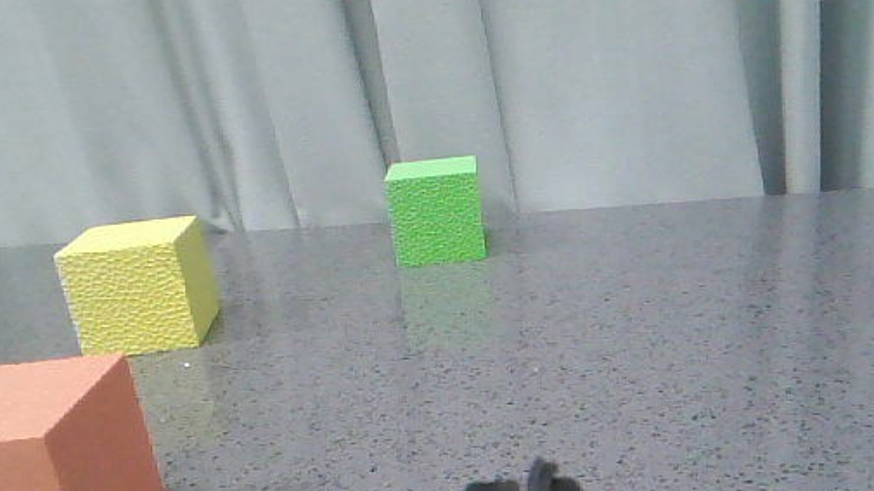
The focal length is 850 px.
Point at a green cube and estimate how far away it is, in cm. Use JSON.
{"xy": [433, 194], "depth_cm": 55.2}
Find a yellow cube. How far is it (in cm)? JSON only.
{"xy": [135, 280], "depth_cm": 44.6}
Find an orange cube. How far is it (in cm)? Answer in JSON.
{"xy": [63, 481], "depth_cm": 24.3}
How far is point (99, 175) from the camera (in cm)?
71.2
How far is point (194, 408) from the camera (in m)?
0.392
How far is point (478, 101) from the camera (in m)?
0.654
